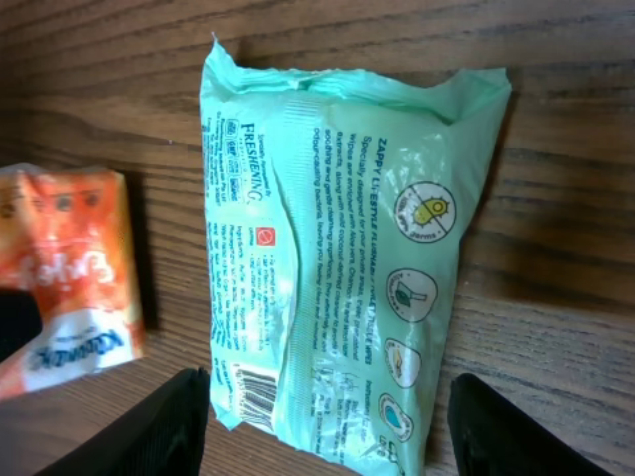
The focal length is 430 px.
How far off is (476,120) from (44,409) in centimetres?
27.8

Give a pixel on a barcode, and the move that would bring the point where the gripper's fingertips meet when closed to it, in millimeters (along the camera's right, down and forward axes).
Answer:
[259, 394], offset (-21, 16, 43)

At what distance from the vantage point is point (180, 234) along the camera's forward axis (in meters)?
0.161

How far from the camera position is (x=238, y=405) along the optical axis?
145 millimetres

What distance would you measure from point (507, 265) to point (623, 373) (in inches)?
1.52

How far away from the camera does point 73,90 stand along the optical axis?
0.544 feet

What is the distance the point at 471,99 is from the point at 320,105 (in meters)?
0.032

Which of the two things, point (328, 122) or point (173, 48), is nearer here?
point (328, 122)

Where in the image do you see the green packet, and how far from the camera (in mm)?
(336, 226), 102 mm

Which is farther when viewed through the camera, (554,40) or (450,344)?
(450,344)

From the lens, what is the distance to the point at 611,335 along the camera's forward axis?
103mm

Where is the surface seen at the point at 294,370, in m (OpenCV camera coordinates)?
(-0.007, 0.039, 0.127)

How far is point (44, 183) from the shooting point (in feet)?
0.481

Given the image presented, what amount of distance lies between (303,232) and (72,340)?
111 mm

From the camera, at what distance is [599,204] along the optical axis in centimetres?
9.7

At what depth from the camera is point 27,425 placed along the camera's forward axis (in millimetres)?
264

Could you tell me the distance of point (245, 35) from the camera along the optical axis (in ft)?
0.414

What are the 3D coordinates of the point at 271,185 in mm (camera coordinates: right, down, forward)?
(-11, -13, 108)

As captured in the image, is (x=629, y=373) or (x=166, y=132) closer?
(x=629, y=373)
